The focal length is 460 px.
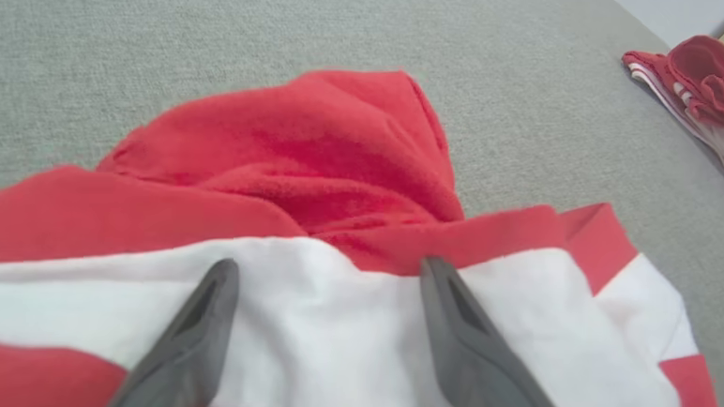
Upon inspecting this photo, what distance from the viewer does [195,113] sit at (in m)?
0.118

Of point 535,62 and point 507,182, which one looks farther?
point 535,62

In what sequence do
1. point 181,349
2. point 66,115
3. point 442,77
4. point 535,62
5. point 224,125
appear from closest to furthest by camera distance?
point 181,349
point 224,125
point 66,115
point 442,77
point 535,62

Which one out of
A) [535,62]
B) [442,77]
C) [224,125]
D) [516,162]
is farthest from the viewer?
[535,62]

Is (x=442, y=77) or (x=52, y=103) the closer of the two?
(x=52, y=103)

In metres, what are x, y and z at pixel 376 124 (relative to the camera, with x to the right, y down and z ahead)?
(0.004, -0.021, 0.126)

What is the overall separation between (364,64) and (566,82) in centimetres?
14.9

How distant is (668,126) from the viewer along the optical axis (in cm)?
33.0

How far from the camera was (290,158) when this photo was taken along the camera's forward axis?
0.122m

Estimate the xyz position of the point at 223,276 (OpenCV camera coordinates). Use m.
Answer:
(-0.030, 0.016, 0.095)

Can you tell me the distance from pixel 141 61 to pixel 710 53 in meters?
0.355

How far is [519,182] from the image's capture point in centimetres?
22.0

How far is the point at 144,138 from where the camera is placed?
4.59 inches

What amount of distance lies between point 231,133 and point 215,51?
0.100 m

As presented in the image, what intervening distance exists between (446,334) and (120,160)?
93 millimetres

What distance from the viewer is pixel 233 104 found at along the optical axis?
11.9 centimetres

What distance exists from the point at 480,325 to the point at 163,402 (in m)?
0.058

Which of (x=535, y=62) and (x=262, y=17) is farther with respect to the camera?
(x=535, y=62)

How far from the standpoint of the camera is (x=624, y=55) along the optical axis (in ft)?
1.212

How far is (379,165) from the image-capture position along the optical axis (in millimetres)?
125

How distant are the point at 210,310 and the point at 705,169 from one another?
1.129 feet

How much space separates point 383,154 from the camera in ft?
0.408

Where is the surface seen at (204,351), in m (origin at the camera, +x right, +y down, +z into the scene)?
(-0.029, 0.027, 0.078)
